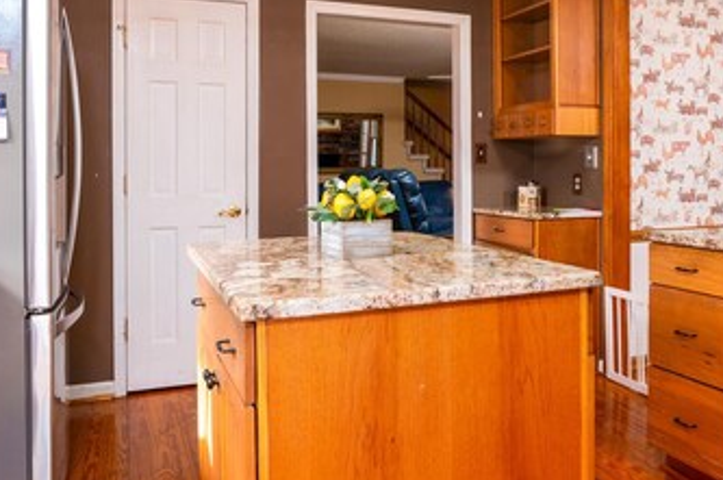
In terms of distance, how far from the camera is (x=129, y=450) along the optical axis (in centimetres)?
293

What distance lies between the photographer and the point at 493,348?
1.49 m

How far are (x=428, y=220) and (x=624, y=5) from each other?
2849 millimetres

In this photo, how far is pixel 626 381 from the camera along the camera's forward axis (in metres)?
3.60

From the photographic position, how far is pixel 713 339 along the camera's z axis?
92.3 inches

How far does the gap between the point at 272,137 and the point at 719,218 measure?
9.60ft

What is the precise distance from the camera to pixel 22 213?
2121mm

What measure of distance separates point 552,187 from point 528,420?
2892mm

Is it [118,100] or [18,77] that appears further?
[118,100]

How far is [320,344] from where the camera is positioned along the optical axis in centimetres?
136

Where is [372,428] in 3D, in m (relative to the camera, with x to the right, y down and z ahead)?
(0.03, 0.38, 1.42)

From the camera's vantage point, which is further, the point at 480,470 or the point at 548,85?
the point at 548,85

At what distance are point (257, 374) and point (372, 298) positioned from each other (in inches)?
10.4

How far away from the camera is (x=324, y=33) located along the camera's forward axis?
21.9ft

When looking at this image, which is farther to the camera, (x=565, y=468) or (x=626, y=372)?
(x=626, y=372)

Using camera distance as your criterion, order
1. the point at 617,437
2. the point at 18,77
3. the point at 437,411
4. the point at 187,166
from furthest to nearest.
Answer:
the point at 187,166 → the point at 617,437 → the point at 18,77 → the point at 437,411

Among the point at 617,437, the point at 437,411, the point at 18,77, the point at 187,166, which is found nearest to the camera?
the point at 437,411

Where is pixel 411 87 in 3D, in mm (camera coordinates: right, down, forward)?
(791, -2389, 10228)

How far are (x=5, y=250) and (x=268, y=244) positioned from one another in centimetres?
80

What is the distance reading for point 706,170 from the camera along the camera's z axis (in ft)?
13.8

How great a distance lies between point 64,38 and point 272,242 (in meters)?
1.11

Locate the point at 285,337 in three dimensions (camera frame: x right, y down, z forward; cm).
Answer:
(-14, 18, 133)

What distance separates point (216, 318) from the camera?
1.71 m
